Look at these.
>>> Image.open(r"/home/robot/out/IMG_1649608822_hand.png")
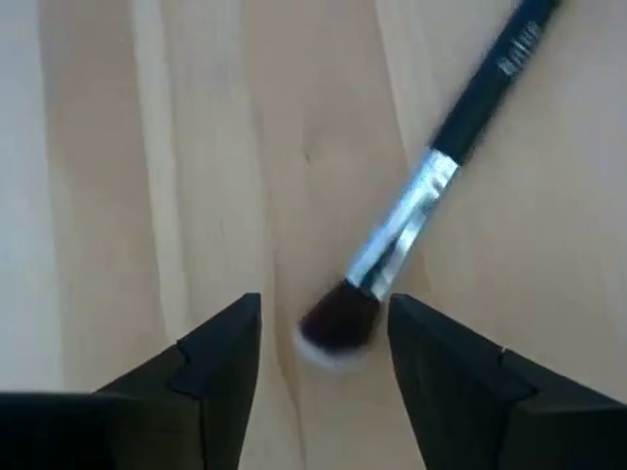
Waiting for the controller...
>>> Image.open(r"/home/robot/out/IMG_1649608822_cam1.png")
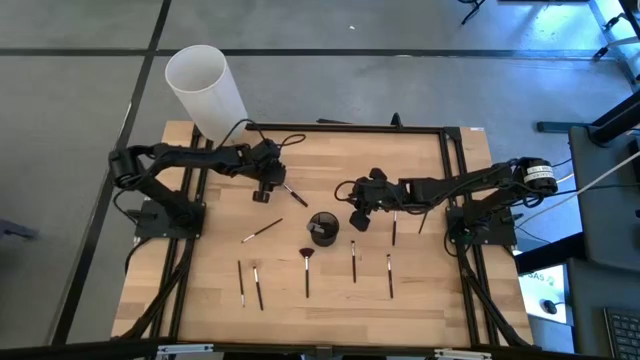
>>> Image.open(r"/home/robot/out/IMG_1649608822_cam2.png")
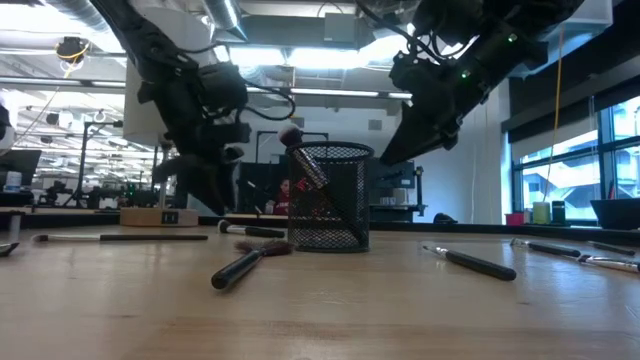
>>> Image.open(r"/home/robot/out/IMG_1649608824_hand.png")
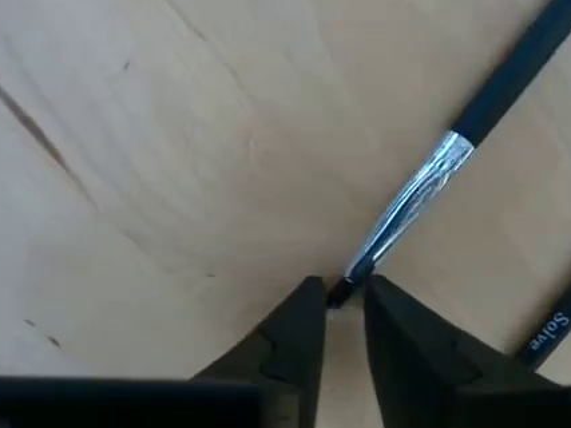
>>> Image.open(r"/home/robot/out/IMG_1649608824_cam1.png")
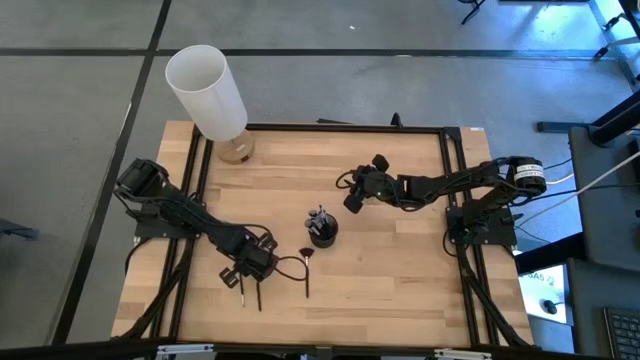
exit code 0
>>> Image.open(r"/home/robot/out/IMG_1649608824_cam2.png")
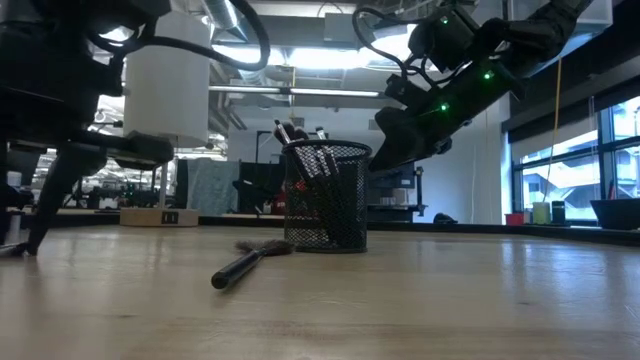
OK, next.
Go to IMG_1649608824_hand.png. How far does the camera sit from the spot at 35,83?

The camera is 3.6 inches from the spot at 35,83.

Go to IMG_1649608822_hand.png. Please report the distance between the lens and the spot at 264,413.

It's 5.5 inches away.

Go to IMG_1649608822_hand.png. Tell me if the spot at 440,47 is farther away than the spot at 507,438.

Yes

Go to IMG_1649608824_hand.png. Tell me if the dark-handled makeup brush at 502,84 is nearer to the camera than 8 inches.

Yes

